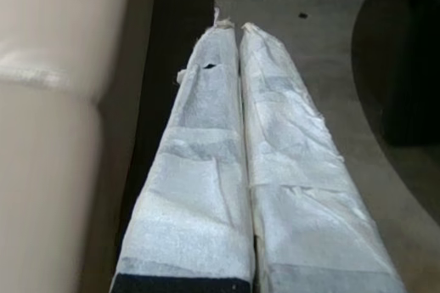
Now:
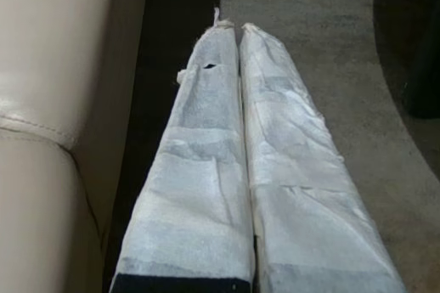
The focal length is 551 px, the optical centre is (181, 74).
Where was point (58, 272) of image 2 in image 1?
[87, 181]
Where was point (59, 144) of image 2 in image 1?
[89, 98]
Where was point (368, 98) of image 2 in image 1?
[348, 129]
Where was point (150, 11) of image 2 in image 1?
[151, 56]
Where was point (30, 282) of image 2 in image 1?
[66, 185]
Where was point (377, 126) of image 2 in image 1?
[358, 153]
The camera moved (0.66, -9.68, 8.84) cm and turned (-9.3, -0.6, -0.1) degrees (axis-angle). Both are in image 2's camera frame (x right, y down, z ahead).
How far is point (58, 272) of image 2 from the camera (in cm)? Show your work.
Same point in image 1: (87, 181)
Lens distortion: small
With the camera's turn undone = (87, 181) rotated by (9.3, 0.6, 0.1) degrees = (94, 90)
Disparity in y = 90 − 272 = -182 px
Pixels from centre = 90 − 74 = 16 px
Depth = (focal length × move down − pixels from centre × move ahead) ÷ disparity = (551 × (-9.68) − 16 × 8.84) ÷ (-182) = (-5333.68 − 141.44) ÷ (-182) = -5475.12 ÷ (-182) = 30.1 cm
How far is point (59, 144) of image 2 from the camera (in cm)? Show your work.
Same point in image 1: (89, 98)
Lens distortion: small
With the camera's turn undone = (89, 98) rotated by (9.3, 0.6, 0.1) degrees = (94, 8)
Disparity in y = 8 − 144 = -136 px
Pixels from centre = 8 − 74 = -66 px
Depth = (focal length × move down − pixels from centre × move ahead) ÷ disparity = (551 × (-9.68) − (-66) × 8.84) ÷ (-136) = (-5333.68 − (-583.44)) ÷ (-136) = -4750.24 ÷ (-136) = 34.9 cm
